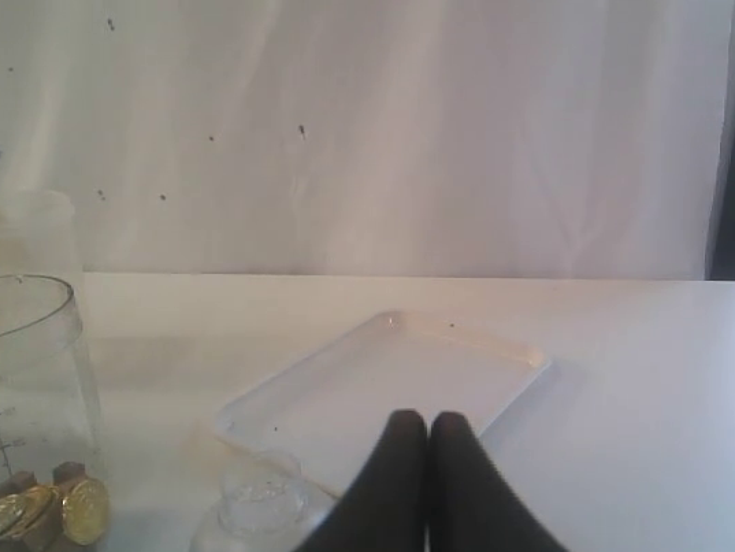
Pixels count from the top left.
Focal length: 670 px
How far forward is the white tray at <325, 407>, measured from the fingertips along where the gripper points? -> 35.4 centimeters ahead.
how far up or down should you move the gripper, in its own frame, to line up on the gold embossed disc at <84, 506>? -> Shift 15.3 centimeters down.
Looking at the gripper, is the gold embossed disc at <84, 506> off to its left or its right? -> Should be left.
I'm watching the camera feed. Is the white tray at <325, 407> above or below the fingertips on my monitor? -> In the image, the white tray at <325, 407> is above the fingertips.
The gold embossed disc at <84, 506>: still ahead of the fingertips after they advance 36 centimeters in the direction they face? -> no
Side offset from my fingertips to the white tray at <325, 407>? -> My estimate is 6.9 centimeters to the left.
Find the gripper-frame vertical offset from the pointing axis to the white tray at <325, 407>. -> The gripper should go 18.4 centimeters down.
